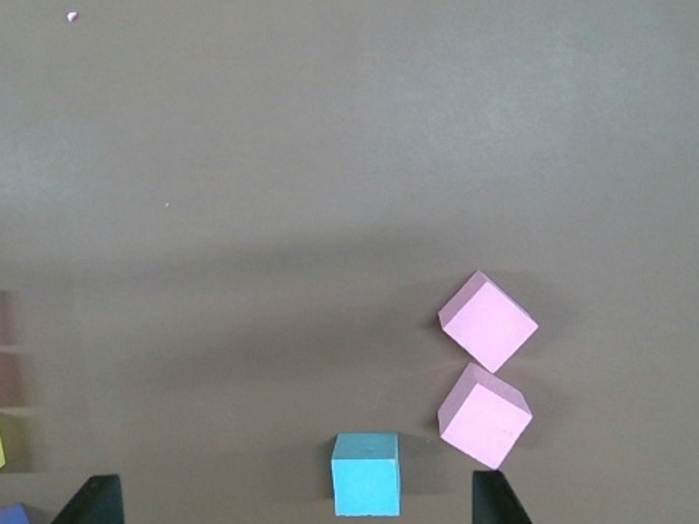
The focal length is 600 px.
1. To keep a napkin apart from the pink block at (490,326), which side of the photo, right or left, should it be placed on?
left
2. Pushing it toward the image centre, which direction does the pink block at (490,326) go: right or left?
left
